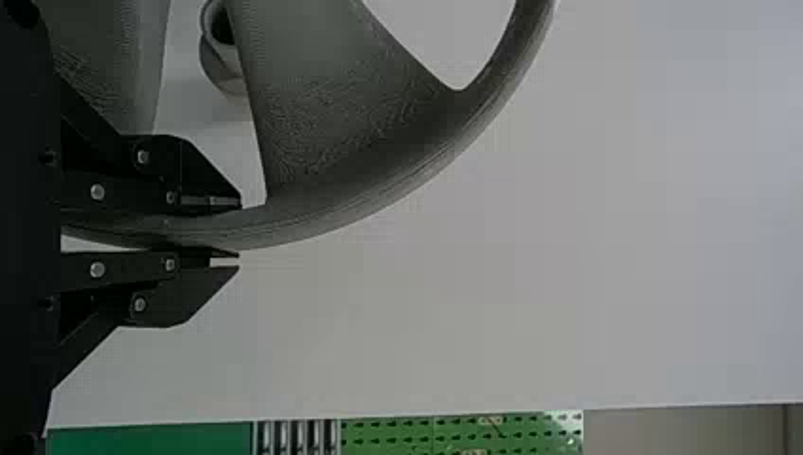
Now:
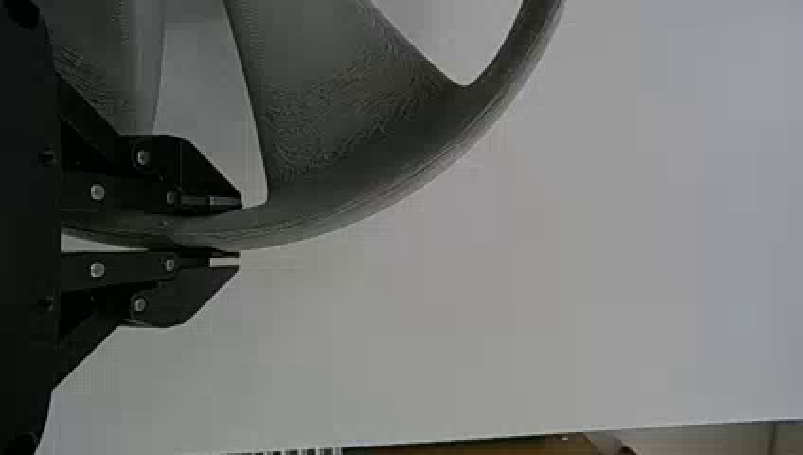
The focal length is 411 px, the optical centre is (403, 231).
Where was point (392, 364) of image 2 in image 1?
[357, 354]
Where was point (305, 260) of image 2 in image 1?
[296, 277]
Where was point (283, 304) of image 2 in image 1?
[279, 307]
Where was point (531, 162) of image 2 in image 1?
[452, 208]
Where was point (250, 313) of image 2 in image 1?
[257, 314]
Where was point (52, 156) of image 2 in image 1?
on the gripper
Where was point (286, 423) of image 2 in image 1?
[279, 397]
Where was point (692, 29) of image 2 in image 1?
[560, 118]
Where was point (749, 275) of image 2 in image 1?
[625, 289]
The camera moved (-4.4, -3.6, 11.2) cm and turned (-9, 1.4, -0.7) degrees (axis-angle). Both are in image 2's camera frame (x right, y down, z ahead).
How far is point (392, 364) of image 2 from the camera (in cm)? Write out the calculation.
In image 1: (357, 354)
Lens distortion: small
Corrected for the turn = (357, 354) rotated by (9, -1.4, 0.7) degrees = (347, 286)
Disparity in y = 286 - 364 = -78 px
Pixels from centre = 286 - 231 = 55 px
Depth = (focal length · move down - pixels from centre · move ahead) / disparity = (411 · (-3.6) - 55 · 11.2) / (-78) = (-1479.6 - 616) / (-78) = -2095.6 / (-78) = 26.9 cm
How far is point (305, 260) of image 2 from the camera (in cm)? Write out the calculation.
In image 1: (296, 277)
Lens distortion: small
Corrected for the turn = (296, 277) rotated by (9, -1.4, 0.7) degrees = (286, 211)
Disparity in y = 211 - 260 = -49 px
Pixels from centre = 211 - 231 = -20 px
Depth = (focal length · move down - pixels from centre · move ahead) / disparity = (411 · (-3.6) - (-20) · 11.2) / (-49) = (-1479.6 - (-224)) / (-49) = -1255.6 / (-49) = 25.6 cm
